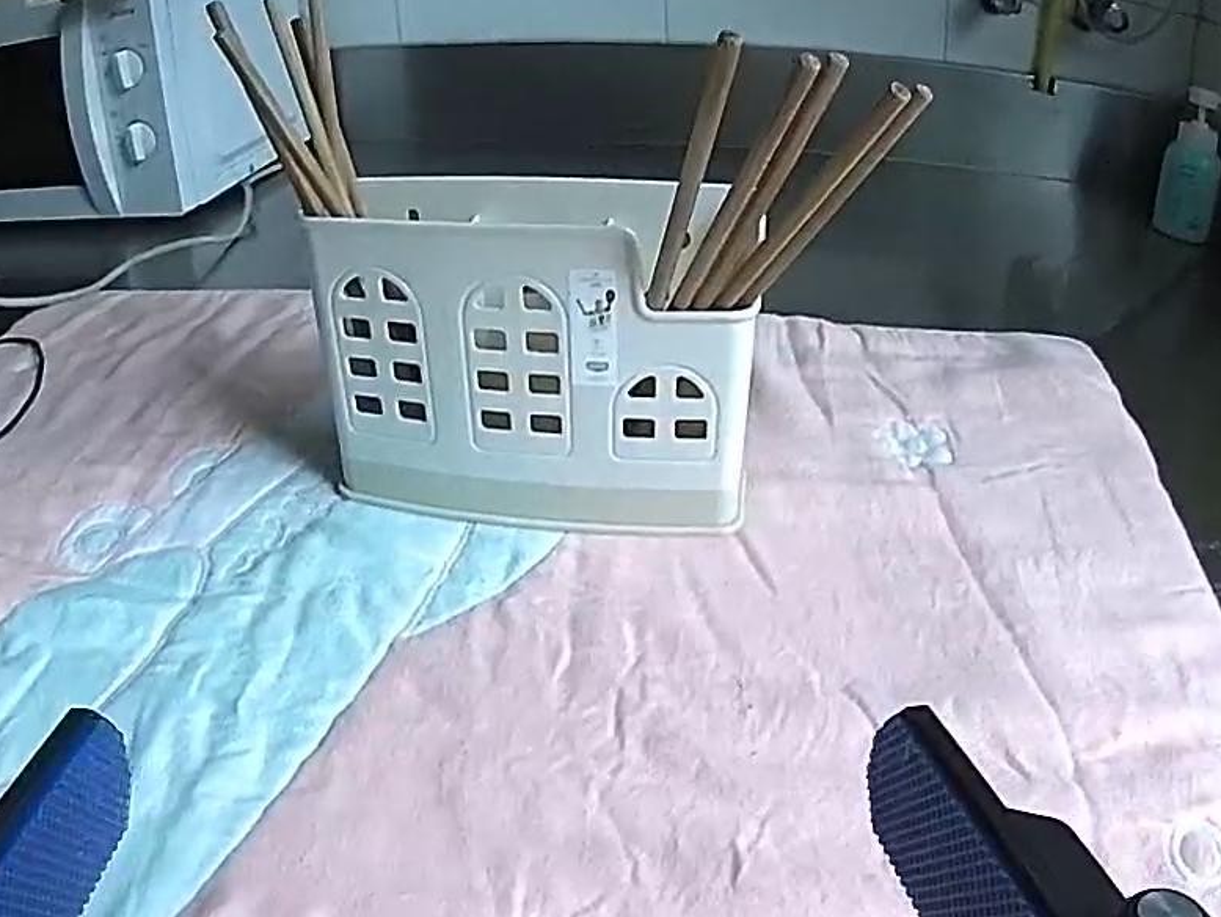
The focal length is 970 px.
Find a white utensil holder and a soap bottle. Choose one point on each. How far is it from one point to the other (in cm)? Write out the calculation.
White utensil holder: pixel (507, 380), depth ≈ 40.8 cm
Soap bottle: pixel (1187, 181), depth ≈ 77.9 cm
Offset in the image plane ≈ 75.4 cm
Depth offset = 77.9 − 40.8 = 37.1 cm
Distance = √(offset in the image plane² + depth offset²) = √(75.4² + 37.1²) = 84.0 cm
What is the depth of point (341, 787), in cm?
32.0
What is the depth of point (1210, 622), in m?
0.340
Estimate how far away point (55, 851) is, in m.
0.091
